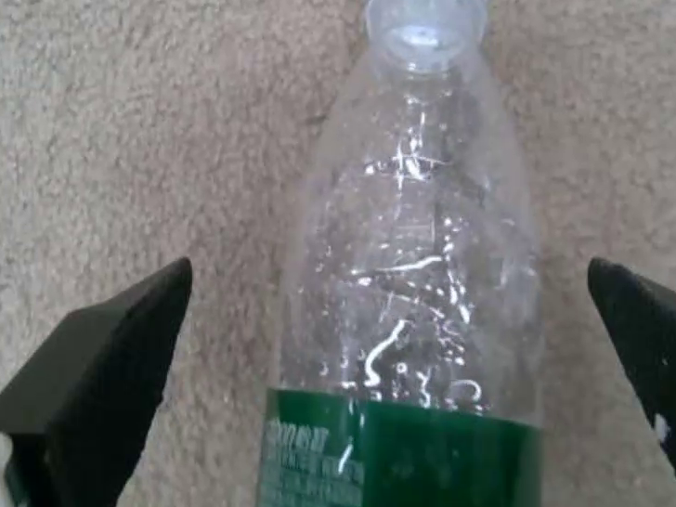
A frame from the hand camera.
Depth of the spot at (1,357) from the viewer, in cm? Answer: Roughly 13.2 cm from the viewpoint.
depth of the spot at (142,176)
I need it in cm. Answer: Approximately 14.0 cm.
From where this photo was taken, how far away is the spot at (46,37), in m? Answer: Roughly 0.149 m from the viewpoint.
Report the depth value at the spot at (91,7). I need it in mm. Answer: 149 mm from the camera.
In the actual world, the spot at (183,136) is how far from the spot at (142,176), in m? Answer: It's about 0.015 m.
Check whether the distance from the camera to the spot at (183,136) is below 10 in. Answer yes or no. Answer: yes
